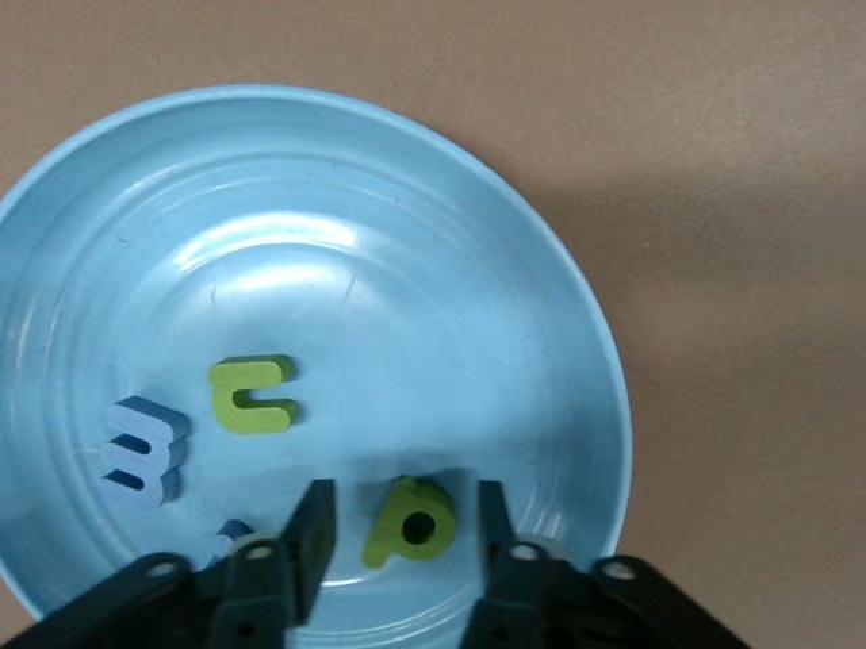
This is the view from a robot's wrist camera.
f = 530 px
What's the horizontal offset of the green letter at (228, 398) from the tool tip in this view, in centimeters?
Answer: Roughly 5.4 cm left for the green letter at (228, 398).
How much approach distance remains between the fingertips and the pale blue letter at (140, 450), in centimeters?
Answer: Something like 0.6 cm.
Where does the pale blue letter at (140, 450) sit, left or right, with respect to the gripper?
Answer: Left, that's it.
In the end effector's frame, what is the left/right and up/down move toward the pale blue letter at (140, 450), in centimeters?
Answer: In the end effector's frame, pointing the fingers straight at the pale blue letter at (140, 450) calls for a shift of 8.6 cm left and 2.3 cm up.
